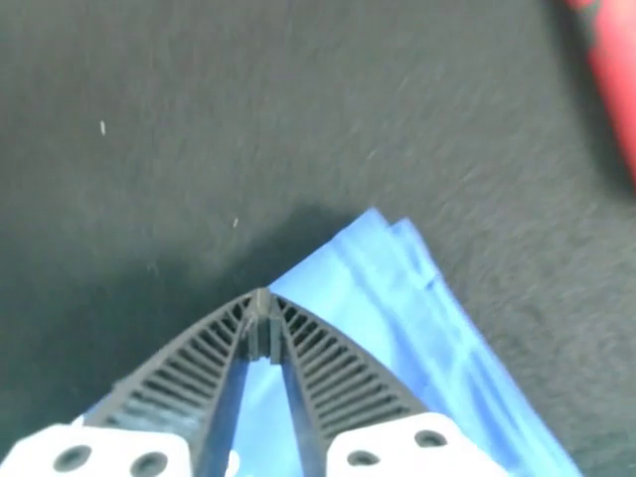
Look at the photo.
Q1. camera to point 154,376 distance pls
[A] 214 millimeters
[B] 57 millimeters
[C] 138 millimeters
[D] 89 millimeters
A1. [D]

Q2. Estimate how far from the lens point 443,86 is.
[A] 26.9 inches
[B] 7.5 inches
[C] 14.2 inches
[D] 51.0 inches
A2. [B]

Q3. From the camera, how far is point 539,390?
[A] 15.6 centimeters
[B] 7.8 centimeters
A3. [A]

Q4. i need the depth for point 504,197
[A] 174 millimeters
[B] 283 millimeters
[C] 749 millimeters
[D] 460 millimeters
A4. [A]

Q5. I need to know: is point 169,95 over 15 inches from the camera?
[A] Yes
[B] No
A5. [B]

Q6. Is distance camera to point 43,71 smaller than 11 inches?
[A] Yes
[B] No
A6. [A]

